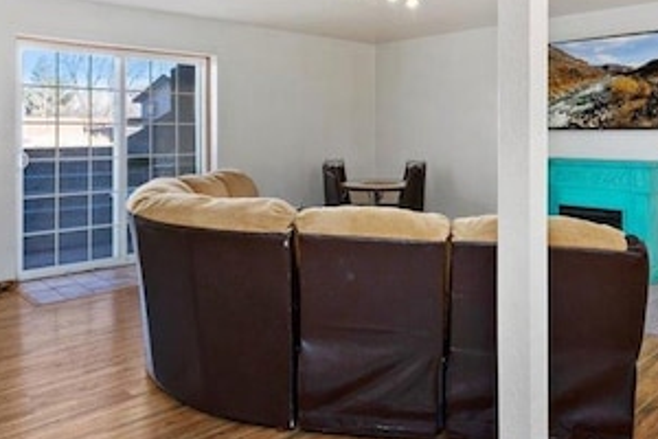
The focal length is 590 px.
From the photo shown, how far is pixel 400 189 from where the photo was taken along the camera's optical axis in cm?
613

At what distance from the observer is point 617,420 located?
8.46 ft

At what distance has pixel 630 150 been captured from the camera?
5438mm

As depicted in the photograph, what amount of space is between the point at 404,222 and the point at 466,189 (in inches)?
181

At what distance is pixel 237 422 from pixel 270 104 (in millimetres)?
4394

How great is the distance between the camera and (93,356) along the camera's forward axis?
377cm

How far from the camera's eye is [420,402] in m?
2.70

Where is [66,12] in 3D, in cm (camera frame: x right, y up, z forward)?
(-232, 186, 514)

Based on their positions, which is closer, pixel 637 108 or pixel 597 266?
pixel 597 266

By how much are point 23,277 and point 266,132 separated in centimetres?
276

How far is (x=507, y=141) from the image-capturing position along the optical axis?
2.11 meters

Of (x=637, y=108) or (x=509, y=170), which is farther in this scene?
(x=637, y=108)

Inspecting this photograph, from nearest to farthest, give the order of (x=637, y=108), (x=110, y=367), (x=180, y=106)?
(x=110, y=367)
(x=637, y=108)
(x=180, y=106)

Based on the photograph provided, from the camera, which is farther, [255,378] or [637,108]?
[637,108]

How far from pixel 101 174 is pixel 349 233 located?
154 inches

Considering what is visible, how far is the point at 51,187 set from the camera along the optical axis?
5.48 metres

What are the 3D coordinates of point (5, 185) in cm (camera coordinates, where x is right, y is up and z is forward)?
(-268, 33, 511)

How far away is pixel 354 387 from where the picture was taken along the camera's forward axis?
9.06 ft

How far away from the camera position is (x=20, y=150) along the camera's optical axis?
5184mm

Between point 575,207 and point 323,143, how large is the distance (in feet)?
10.1

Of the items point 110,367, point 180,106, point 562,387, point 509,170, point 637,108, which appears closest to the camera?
point 509,170

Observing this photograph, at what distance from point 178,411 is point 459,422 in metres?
1.33

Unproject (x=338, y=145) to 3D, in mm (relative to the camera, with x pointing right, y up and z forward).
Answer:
(142, 979, 7527)
